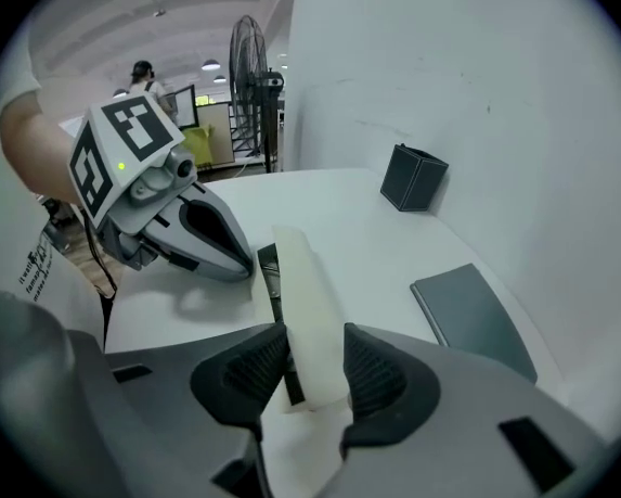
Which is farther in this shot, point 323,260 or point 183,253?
point 323,260

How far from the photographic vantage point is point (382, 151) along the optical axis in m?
0.44

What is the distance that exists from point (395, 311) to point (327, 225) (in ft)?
0.57

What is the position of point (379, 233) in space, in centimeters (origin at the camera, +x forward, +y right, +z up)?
(27.6, 12.3, 2.6)

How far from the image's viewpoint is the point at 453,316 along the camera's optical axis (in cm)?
15.9

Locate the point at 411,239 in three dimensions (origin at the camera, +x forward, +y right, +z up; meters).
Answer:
(0.272, 0.185, 0.017)

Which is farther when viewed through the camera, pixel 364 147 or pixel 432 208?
pixel 364 147

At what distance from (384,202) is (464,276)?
22.9cm

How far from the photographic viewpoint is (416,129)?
12.31 inches

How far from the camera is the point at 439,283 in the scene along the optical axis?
192 mm

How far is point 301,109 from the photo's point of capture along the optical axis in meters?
0.91

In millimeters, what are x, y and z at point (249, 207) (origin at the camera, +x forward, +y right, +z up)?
(305, -119, 80)

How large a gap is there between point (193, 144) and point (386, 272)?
2353 mm

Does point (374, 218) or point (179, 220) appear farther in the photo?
point (374, 218)

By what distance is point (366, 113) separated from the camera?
44.2 cm

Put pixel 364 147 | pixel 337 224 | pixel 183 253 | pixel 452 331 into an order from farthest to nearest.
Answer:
pixel 364 147 → pixel 337 224 → pixel 452 331 → pixel 183 253

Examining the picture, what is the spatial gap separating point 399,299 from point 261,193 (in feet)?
1.08

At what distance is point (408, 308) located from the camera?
18.1 centimetres

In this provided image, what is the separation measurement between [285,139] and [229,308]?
1709 mm

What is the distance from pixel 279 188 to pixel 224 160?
2529 millimetres

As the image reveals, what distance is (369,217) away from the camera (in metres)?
0.31

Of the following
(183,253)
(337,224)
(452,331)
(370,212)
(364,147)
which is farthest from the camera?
(364,147)

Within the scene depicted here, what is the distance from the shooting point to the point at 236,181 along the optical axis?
1.246ft
